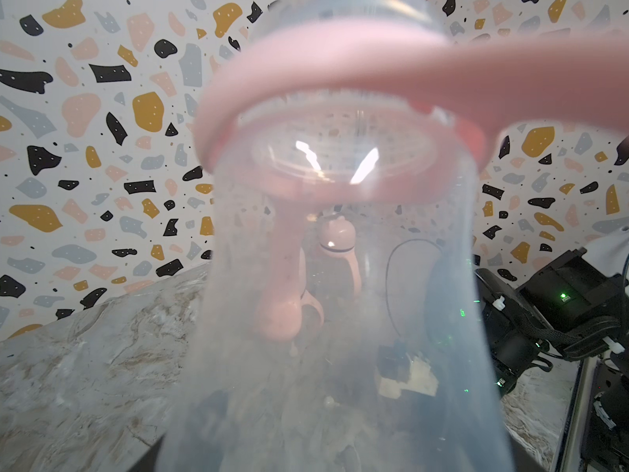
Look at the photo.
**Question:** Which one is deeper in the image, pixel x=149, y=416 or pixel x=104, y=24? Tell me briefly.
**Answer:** Probably pixel x=104, y=24.

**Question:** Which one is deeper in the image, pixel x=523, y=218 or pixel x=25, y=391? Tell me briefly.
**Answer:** Probably pixel x=523, y=218.

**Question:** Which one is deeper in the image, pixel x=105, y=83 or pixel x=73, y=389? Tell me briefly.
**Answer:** Probably pixel x=105, y=83.

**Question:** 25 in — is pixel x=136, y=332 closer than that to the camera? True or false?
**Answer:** True

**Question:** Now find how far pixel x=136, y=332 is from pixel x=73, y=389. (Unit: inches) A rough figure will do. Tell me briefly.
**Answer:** Approximately 4 in.

